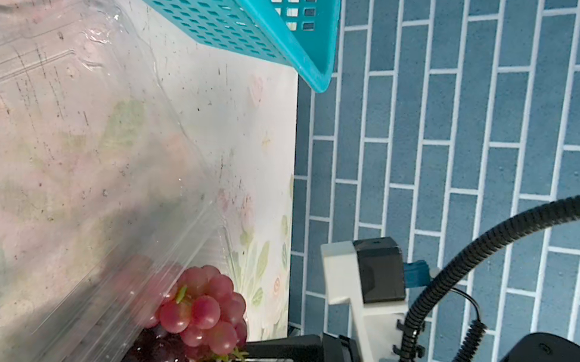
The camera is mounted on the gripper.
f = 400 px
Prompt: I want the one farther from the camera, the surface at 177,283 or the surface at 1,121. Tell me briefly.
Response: The surface at 177,283, by depth.

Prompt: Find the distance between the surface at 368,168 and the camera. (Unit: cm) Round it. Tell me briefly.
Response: Somewhere near 64 centimetres.

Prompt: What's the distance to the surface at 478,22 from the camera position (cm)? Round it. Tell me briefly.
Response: Estimated at 57 centimetres.

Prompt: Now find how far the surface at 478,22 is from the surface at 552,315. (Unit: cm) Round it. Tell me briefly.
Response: It's about 38 centimetres.

